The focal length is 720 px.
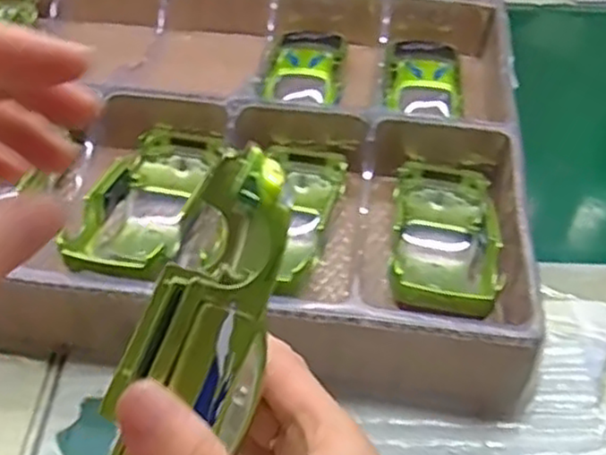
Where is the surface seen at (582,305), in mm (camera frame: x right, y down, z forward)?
(147, 41, 379)

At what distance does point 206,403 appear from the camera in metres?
0.186

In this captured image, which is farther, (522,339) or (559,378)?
(559,378)

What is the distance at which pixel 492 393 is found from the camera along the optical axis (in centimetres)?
32.1

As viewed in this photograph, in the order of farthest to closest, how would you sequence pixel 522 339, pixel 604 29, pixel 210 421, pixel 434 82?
pixel 604 29 → pixel 434 82 → pixel 522 339 → pixel 210 421

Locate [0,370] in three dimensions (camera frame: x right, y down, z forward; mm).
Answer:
(-145, 68, 342)

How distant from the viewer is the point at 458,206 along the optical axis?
42.3 cm

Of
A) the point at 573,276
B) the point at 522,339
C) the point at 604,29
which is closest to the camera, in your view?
the point at 522,339

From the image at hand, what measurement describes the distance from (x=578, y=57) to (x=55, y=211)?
2.051 feet

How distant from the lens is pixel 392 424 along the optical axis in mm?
326

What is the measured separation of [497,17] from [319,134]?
0.579 feet

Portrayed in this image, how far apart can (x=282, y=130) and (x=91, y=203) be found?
12.2 cm

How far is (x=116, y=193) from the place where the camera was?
40.3 cm

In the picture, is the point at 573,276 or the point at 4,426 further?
the point at 573,276

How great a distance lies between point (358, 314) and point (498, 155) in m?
0.153

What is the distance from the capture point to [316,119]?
427 millimetres

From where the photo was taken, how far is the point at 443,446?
1.050 feet

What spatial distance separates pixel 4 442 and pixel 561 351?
0.877ft

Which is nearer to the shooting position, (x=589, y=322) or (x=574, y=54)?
(x=589, y=322)

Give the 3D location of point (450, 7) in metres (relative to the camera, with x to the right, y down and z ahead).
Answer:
(0.106, -0.158, 0.517)

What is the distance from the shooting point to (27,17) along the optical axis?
1.735ft

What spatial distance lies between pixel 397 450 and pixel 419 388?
0.095ft

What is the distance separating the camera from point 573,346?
1.182 ft
